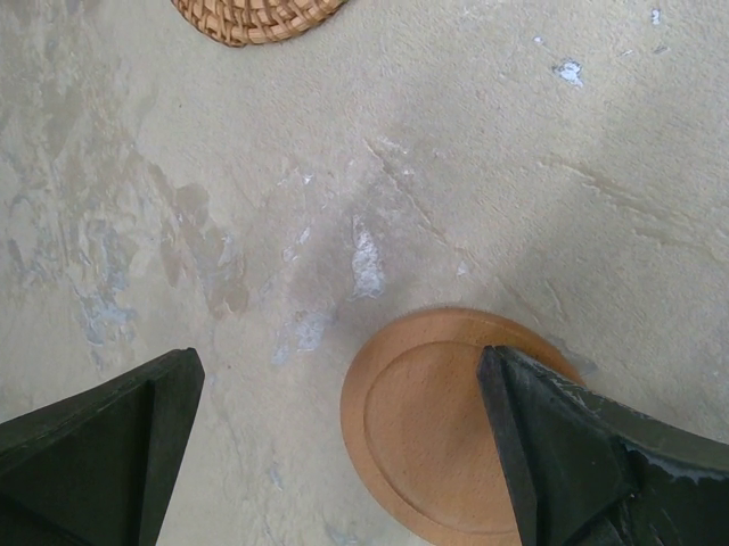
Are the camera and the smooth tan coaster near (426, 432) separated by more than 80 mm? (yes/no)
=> Yes
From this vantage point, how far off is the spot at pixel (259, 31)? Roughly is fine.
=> 170 mm
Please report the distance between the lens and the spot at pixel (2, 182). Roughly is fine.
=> 261 mm
